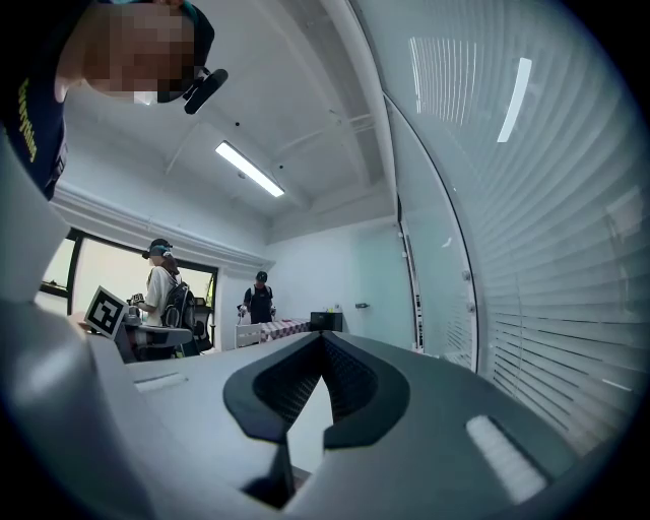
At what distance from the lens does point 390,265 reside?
7.856ft

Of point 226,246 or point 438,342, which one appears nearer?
point 438,342

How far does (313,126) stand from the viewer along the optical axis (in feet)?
6.154

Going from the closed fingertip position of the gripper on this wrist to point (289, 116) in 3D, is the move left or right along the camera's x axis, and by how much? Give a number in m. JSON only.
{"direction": "left", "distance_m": 0.479}

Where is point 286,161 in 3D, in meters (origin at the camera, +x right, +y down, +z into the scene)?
(-0.681, -1.721, 2.470)

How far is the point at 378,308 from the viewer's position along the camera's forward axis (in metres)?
2.329

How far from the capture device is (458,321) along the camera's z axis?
17.81 inches

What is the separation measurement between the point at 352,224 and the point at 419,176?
2207 mm

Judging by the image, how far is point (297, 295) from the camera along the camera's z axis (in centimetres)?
307.2

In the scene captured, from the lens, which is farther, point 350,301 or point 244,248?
point 244,248

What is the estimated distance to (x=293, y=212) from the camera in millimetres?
3775

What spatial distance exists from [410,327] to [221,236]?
3795 mm

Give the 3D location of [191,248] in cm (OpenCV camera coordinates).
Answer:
(-236.3, -15.4, 221.3)

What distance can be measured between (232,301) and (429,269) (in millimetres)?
3426

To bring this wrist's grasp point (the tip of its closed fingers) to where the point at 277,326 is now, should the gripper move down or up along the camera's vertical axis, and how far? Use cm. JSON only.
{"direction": "down", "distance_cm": 95.6}

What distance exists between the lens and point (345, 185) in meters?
3.217

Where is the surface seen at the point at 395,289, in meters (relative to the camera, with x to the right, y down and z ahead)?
(1.128, 0.525, 2.274)

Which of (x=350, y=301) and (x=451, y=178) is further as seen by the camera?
(x=350, y=301)

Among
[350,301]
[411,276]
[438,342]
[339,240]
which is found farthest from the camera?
[339,240]

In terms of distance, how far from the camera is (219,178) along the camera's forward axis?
2.442 meters

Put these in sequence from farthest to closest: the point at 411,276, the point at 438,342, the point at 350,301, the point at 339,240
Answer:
the point at 339,240 → the point at 350,301 → the point at 411,276 → the point at 438,342

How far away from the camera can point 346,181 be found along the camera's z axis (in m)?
3.111

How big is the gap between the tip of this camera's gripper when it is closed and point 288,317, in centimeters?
326.0

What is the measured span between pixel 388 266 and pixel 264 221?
10.530 feet

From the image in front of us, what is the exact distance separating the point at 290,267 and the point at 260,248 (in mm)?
1044

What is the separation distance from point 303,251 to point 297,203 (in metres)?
1.070

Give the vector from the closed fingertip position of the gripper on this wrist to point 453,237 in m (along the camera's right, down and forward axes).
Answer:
(0.467, -0.124, 0.343)
